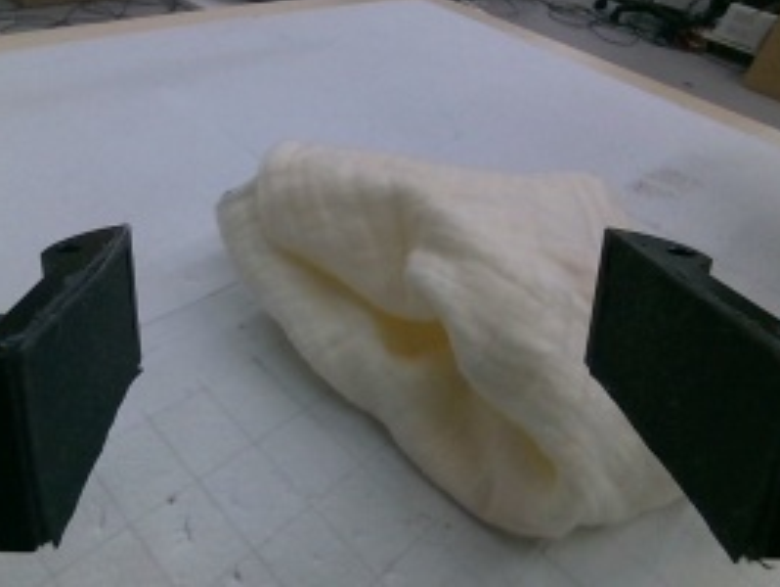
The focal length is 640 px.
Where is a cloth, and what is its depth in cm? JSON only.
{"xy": [417, 265], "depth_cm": 16.8}
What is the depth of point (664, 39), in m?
3.112
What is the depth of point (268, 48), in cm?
42.5
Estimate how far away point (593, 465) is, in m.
0.153
